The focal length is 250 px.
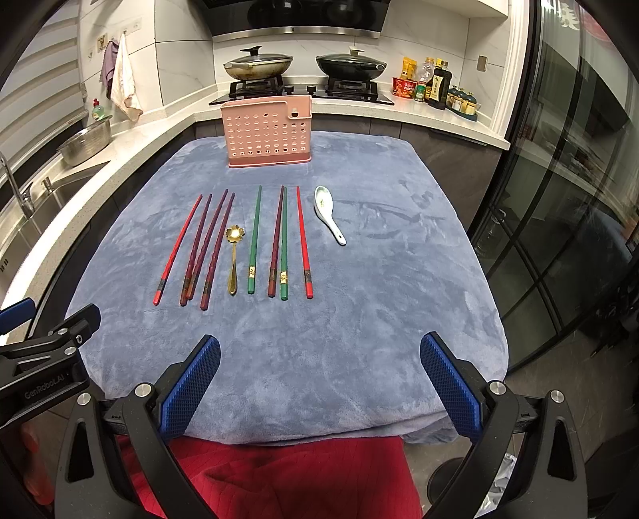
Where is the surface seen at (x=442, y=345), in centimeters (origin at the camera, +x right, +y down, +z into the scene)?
(5.3, 3.4, 9.6)

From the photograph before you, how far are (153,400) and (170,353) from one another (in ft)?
0.708

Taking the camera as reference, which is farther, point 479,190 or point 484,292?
point 479,190

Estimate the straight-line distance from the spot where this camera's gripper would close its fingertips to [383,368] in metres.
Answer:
0.142

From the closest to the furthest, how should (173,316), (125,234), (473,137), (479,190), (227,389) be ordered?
(227,389) → (173,316) → (125,234) → (473,137) → (479,190)

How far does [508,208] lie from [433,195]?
2.671 ft

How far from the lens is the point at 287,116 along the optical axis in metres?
0.421

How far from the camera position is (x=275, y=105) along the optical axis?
399 millimetres

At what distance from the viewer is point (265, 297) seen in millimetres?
291

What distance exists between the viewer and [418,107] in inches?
33.92

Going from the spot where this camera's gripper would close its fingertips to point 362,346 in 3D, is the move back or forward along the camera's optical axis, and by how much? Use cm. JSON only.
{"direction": "forward", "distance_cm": 12.4}

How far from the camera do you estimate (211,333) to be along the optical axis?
0.843ft

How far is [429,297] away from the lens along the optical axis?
29.6cm

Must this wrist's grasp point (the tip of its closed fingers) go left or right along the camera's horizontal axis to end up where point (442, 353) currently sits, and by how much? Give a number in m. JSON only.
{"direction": "right", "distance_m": 0.050}

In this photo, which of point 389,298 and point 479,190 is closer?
point 389,298

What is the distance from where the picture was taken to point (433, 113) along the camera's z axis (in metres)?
0.822

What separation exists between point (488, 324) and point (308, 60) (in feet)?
4.734

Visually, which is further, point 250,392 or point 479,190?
point 479,190

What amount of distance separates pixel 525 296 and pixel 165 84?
1744 millimetres

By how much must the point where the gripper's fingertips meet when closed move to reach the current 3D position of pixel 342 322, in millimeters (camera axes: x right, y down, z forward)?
(23, 24, 143)

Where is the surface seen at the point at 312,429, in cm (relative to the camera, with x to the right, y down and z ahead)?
(-0.8, 15.3, 19.9)

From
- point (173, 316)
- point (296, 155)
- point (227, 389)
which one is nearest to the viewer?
point (227, 389)

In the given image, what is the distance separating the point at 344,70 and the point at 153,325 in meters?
1.092

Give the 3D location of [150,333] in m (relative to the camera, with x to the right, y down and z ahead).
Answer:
(-0.214, 0.081, 0.249)

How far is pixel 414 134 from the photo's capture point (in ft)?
2.653

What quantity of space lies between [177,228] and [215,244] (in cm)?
9.7

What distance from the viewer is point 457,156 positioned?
0.859m
